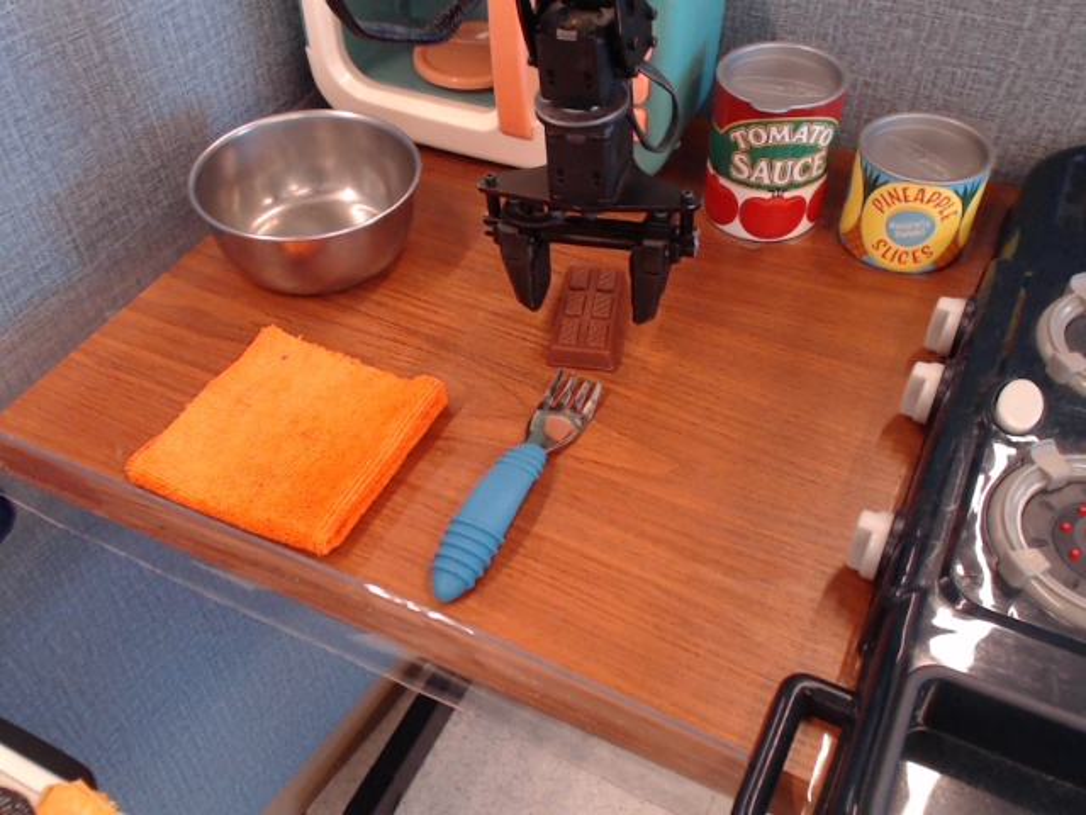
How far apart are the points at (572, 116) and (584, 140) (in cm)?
1.4
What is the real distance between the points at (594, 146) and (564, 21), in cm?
5.3
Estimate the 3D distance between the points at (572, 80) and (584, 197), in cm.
5.6
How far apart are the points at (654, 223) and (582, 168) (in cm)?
4.2
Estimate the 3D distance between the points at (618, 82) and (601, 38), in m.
0.03
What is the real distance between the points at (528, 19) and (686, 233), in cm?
11.7
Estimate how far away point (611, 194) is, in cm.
45.9
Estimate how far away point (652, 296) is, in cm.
48.4
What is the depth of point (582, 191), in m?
0.46
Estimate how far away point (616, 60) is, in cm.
42.1
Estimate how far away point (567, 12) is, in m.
0.42
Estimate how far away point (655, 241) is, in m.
0.46
